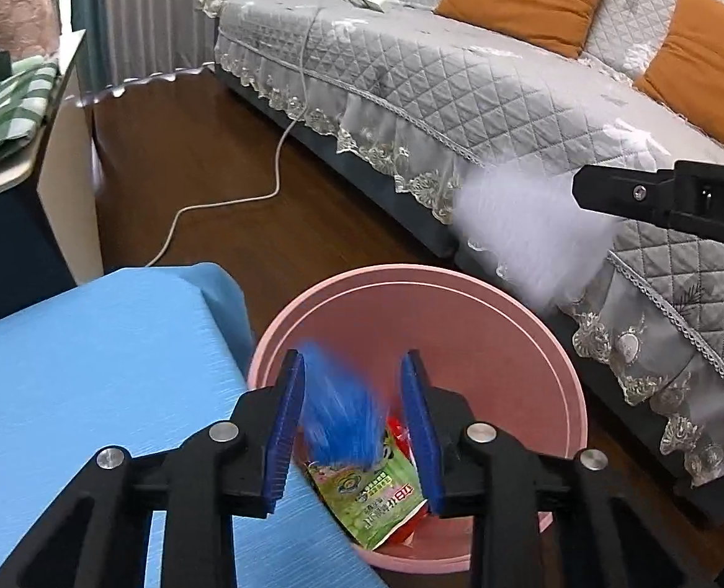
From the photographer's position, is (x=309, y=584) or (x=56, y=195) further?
(x=56, y=195)

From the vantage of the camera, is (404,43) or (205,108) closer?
(404,43)

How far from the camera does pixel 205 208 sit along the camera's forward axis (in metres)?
0.794

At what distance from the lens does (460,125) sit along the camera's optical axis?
512mm

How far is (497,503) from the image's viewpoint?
0.058 meters

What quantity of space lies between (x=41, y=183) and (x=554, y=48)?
1067 mm

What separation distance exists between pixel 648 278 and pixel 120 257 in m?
0.884

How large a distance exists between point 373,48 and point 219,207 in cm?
47.8

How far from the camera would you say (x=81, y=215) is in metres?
0.344

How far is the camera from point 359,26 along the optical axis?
610 millimetres

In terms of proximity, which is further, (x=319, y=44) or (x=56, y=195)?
(x=319, y=44)

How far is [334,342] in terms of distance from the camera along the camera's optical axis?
339 millimetres

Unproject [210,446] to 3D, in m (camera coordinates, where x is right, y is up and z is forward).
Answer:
(-0.030, -0.032, 0.069)

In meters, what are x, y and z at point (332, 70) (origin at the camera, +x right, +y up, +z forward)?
(-0.061, 0.466, 0.700)

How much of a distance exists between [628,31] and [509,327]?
98.2 centimetres

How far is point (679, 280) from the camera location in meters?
0.325

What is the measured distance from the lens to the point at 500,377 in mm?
346

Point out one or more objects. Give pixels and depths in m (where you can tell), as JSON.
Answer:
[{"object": "blue counter", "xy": [44, 388], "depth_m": 0.169}, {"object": "blurred blue bag", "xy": [345, 419]}, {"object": "pink bin", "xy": [553, 357], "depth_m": 0.290}, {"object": "sofa", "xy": [478, 90], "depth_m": 0.463}]
